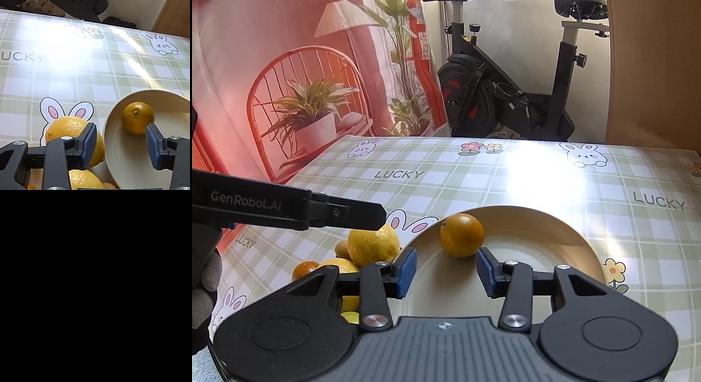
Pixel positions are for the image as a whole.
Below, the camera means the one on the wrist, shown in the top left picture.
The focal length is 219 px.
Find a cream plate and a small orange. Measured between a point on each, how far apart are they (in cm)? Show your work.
Cream plate: pixel (185, 116), depth ≈ 33.3 cm
Small orange: pixel (138, 118), depth ≈ 26.0 cm
Gap across the image ≈ 8.4 cm
Depth gap = 33.3 - 26.0 = 7.3 cm
Total distance = sqrt(gap across the image^2 + depth gap^2) = sqrt(8.4^2 + 7.3^2) = 11.1 cm
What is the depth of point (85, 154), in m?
0.104
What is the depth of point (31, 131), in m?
0.238
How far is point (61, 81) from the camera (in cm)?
31.1
